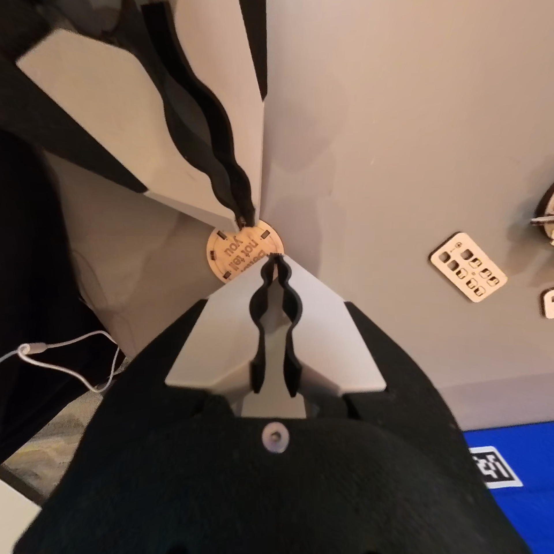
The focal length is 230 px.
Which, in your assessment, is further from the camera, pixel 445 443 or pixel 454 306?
pixel 454 306

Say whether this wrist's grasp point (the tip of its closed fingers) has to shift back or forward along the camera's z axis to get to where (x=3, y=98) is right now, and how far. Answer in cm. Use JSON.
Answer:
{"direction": "back", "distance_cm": 9.8}

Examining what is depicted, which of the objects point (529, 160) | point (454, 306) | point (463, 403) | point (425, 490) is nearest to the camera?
point (425, 490)

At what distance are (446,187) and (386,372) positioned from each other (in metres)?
0.128

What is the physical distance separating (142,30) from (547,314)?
0.964ft

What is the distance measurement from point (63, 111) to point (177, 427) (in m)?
0.085

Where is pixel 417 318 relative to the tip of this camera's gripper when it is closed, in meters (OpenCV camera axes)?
(0.107, 0.046, 0.025)

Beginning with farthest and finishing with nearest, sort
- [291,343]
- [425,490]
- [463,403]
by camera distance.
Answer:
[463,403] → [291,343] → [425,490]

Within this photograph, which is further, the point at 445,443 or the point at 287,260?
the point at 287,260

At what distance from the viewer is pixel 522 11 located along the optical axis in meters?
0.105

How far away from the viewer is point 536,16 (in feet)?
0.346

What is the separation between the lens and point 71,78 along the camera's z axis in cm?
6.0

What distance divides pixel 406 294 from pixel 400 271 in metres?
0.020

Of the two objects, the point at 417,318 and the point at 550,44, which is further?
the point at 417,318

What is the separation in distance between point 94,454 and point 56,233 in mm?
167

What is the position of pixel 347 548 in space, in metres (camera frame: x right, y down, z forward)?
(0.011, 0.043, 0.037)

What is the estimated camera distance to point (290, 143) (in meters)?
0.132

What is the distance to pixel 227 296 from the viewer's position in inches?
3.82

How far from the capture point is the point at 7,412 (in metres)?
0.153

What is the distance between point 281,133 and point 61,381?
0.845ft

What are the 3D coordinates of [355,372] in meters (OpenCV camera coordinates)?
(0.023, 0.028, 0.068)

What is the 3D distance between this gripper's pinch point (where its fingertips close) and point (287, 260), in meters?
0.029

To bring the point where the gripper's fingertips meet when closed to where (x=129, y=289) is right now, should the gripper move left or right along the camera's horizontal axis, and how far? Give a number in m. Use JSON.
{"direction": "left", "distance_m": 0.113}

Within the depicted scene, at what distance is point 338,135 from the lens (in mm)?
129

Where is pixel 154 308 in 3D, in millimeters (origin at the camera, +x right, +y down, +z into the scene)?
(-98, 25, 185)

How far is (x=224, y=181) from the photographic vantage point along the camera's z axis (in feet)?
0.460

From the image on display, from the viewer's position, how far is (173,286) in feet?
0.576
